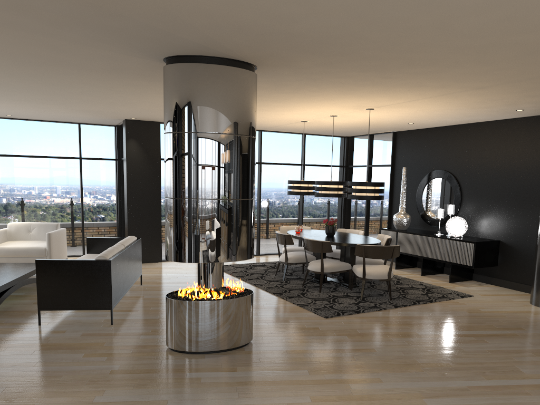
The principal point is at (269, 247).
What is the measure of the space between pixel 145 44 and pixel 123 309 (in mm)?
3362

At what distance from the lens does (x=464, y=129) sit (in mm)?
8236

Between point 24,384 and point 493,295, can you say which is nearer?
point 24,384

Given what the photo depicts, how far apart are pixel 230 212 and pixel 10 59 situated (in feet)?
8.21

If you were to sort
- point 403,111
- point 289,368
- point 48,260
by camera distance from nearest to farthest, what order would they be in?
point 289,368 → point 48,260 → point 403,111

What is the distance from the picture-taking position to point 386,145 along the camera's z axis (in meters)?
9.97

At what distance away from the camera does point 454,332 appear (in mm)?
5300

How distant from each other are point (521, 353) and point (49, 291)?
5033 millimetres

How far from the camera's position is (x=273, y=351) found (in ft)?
15.1

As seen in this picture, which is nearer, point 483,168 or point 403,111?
point 403,111

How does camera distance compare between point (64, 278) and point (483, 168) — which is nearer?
point (64, 278)

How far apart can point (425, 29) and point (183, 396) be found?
10.6 feet

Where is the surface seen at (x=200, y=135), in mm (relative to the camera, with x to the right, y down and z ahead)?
(-620, -995, 4162)

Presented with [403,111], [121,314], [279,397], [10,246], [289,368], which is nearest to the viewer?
[279,397]

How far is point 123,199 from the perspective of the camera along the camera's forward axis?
9.86 meters

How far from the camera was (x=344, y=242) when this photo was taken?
696 cm

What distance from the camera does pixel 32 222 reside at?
320 inches

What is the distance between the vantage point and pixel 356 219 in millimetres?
10974

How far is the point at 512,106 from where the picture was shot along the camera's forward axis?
20.7 feet

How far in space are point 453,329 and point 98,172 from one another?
25.0 feet

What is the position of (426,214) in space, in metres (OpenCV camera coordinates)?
(3.05, -0.64, 9.05)

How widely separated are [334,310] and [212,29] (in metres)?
3.80

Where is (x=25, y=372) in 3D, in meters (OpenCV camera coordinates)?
(-2.09, 1.07, 3.97)
